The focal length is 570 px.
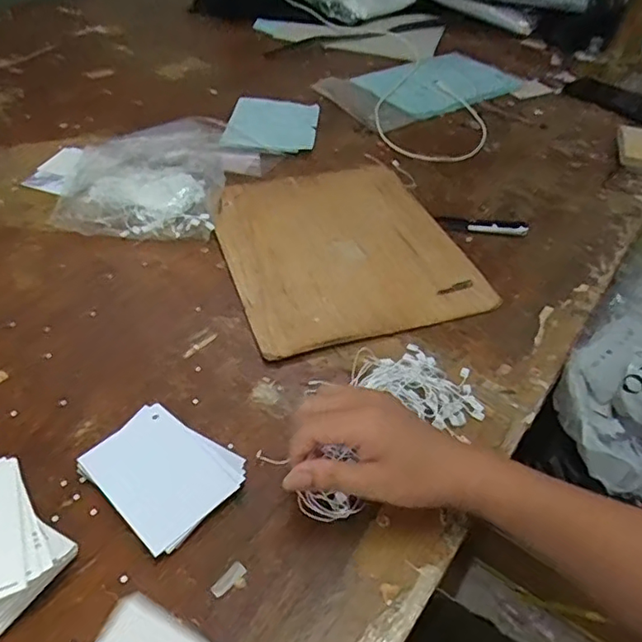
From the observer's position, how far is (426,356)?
0.506 m

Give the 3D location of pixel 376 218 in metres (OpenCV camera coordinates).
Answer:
(0.063, -0.116, 0.640)

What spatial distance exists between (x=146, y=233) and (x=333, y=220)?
0.671 ft

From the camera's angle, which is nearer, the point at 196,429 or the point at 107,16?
the point at 196,429

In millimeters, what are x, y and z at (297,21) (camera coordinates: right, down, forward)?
(-44, -555, 1048)

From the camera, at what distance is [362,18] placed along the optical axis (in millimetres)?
1032

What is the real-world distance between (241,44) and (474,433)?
808mm

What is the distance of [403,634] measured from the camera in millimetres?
346

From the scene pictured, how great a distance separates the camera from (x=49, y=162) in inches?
27.17

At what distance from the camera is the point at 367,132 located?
2.590 feet

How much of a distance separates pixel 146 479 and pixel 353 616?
0.167 meters

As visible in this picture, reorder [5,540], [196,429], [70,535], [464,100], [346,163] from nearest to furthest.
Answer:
[5,540]
[70,535]
[196,429]
[346,163]
[464,100]

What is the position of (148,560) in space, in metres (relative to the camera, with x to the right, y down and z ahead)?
(-0.113, 0.156, 0.370)

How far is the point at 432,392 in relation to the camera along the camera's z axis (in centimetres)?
47.4

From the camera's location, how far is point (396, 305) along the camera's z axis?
0.548 meters

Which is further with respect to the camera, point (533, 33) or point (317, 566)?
point (533, 33)

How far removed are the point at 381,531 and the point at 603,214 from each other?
0.505 metres

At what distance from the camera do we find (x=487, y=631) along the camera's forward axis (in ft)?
2.014

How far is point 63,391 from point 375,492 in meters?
0.273

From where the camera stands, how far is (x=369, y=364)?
48.9 centimetres

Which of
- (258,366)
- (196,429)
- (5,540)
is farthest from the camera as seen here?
(258,366)

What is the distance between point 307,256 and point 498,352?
21.6 centimetres

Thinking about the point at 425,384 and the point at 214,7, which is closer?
the point at 425,384
